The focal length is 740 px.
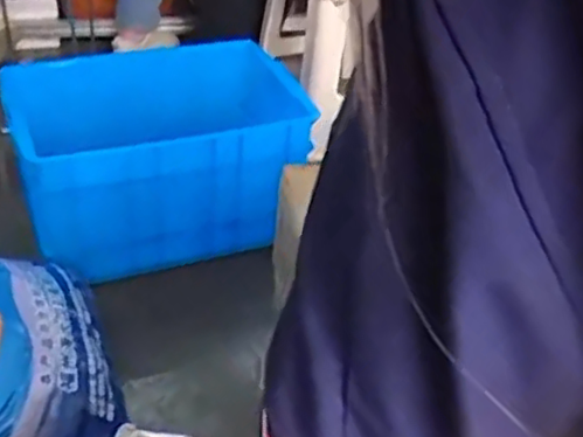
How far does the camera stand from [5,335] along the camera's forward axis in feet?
2.981

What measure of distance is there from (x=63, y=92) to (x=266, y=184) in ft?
1.374

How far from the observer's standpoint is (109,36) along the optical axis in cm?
206.3

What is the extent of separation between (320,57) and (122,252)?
64.1 cm

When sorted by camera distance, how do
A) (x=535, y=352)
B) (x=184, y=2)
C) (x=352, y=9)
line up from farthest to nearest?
(x=184, y=2) > (x=352, y=9) > (x=535, y=352)

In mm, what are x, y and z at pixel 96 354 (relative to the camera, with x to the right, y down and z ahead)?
(-263, 183, 998)

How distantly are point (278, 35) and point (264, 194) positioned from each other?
2.097ft

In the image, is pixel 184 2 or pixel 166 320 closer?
pixel 166 320

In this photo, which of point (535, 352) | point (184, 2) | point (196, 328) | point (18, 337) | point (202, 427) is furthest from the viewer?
point (184, 2)

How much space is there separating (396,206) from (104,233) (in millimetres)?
1140

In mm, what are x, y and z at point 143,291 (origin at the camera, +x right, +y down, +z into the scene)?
(-268, 132, 1338)

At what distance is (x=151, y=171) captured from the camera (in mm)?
1298

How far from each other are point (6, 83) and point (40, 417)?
0.734m

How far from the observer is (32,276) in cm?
104.0

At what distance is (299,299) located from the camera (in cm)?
26.5

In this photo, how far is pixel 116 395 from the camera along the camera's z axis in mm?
975

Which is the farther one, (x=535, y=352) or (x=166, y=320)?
(x=166, y=320)

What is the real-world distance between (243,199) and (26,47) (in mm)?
979

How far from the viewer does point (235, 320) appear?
4.332 feet

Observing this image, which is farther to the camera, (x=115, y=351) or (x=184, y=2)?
(x=184, y=2)

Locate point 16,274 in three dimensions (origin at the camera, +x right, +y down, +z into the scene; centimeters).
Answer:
(-37.7, 7.6, 101.7)

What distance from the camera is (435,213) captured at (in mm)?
198

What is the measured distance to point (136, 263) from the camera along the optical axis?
53.27 inches
